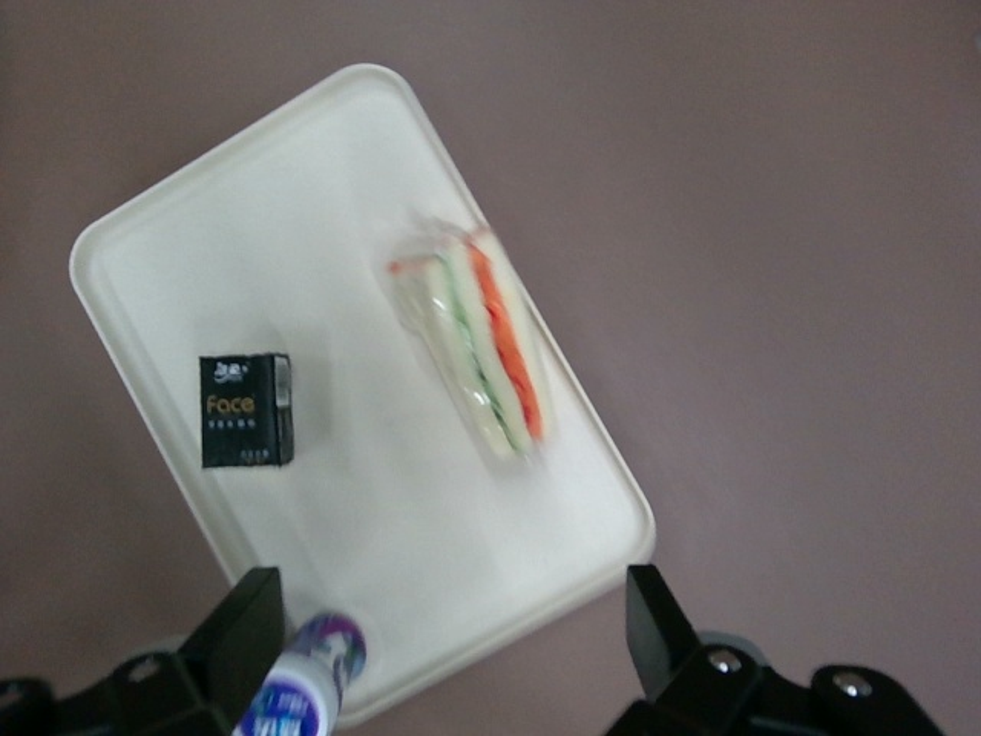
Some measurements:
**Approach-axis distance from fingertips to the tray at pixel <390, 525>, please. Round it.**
Approx. 9 in.

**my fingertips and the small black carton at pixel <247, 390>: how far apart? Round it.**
Approx. 10 in.

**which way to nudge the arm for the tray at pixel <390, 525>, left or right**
Left.

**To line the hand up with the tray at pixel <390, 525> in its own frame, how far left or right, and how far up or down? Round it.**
2 in left, 3 in down.

